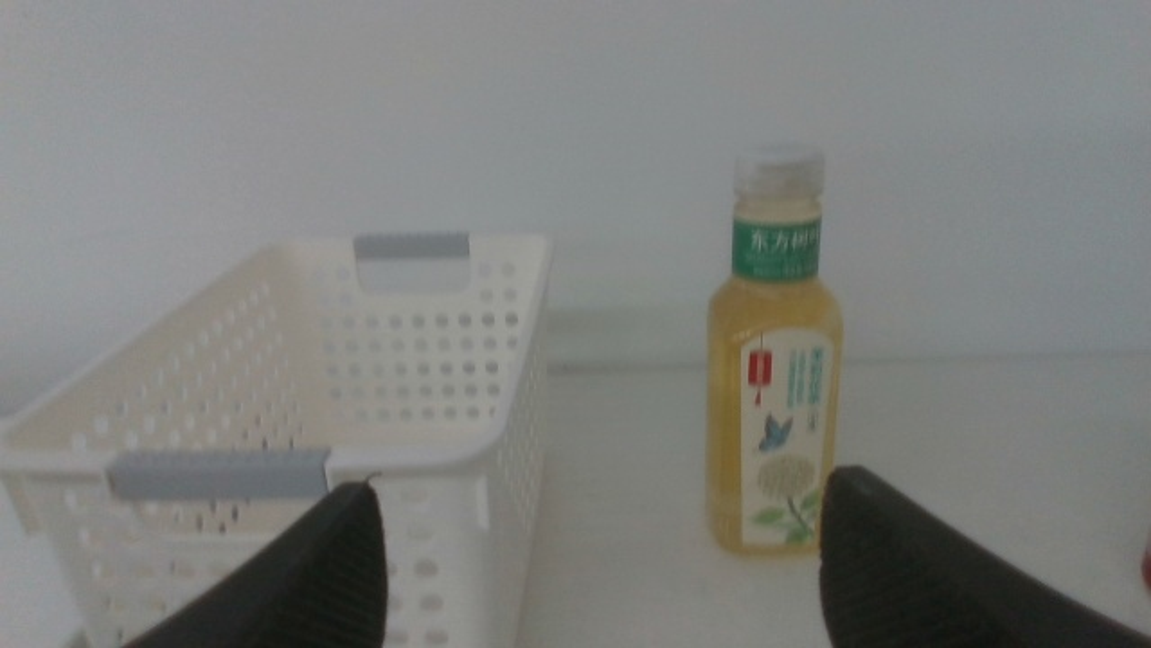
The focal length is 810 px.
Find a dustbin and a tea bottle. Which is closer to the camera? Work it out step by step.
Dustbin: pixel (288, 432), depth ≈ 52.1 cm
Tea bottle: pixel (776, 360), depth ≈ 37.6 cm
Compare the depths: 37.6 < 52.1
Closer to the camera: tea bottle
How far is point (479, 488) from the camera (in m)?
0.285
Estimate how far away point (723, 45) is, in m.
0.553
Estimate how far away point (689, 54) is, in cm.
55.5
